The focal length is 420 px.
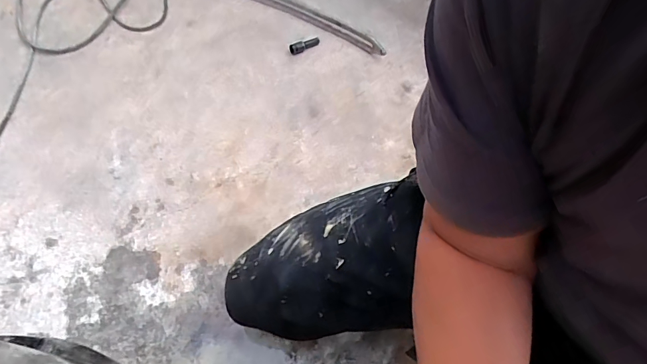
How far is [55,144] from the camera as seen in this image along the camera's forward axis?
89.4 cm

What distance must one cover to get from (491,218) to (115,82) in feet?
3.29

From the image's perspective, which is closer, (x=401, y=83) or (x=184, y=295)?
(x=184, y=295)

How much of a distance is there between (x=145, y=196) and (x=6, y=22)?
656mm

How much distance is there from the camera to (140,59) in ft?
3.37

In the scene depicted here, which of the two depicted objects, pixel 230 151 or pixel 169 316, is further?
pixel 230 151

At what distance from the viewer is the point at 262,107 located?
96.9 centimetres

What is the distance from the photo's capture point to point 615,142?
0.641 feet

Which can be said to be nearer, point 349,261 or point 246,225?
point 349,261

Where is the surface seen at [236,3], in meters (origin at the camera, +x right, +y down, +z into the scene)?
(-0.243, -0.496, 1.155)

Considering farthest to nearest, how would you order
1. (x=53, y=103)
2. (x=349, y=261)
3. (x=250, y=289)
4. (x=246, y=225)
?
(x=53, y=103), (x=246, y=225), (x=250, y=289), (x=349, y=261)

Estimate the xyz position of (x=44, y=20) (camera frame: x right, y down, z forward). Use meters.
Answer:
(-0.742, -0.429, 1.105)

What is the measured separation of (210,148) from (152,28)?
1.345 feet

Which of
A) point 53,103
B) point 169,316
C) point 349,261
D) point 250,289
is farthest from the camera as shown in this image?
point 53,103

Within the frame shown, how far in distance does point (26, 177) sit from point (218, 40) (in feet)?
1.79

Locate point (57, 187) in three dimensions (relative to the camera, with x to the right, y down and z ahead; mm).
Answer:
(-542, 12, 847)

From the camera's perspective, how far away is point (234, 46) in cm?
107.3

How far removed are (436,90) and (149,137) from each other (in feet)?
2.62

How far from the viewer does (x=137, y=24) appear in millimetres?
1063

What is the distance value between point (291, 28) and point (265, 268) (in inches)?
28.96

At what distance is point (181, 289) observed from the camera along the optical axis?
77.1cm

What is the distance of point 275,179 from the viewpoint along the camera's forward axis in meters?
0.89

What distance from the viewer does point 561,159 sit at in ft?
0.72
